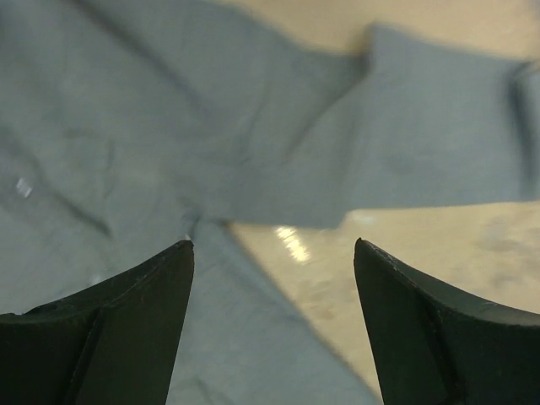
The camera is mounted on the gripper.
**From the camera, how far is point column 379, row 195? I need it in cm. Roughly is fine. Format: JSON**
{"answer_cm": 31}

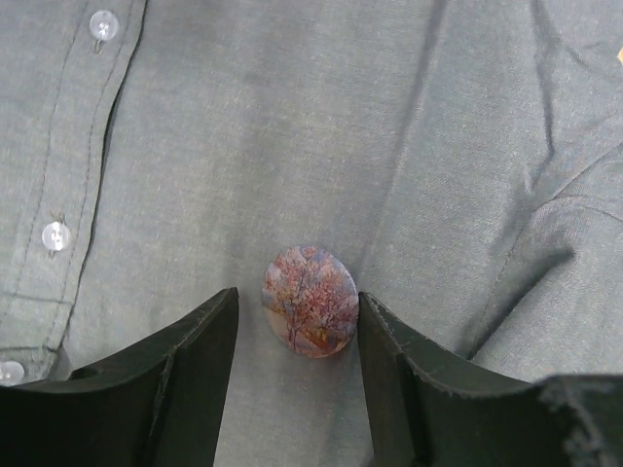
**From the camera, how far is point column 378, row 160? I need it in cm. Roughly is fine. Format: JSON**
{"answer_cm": 15}

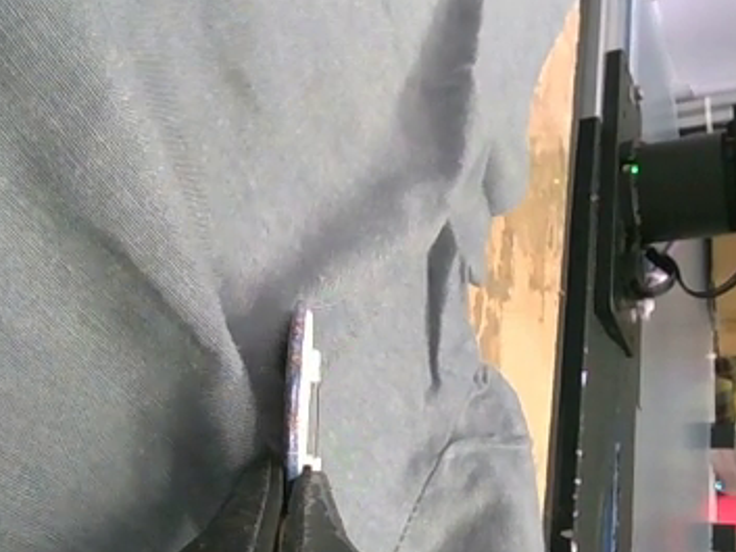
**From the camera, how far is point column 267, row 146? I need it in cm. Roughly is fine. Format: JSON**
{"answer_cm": 18}

